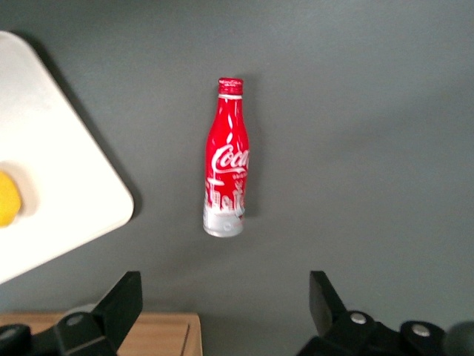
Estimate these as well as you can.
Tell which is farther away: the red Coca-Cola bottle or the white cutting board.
white cutting board

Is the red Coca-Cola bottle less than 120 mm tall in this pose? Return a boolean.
True

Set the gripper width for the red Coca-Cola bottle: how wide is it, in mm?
49

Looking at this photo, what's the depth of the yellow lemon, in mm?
371

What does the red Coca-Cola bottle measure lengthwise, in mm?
184

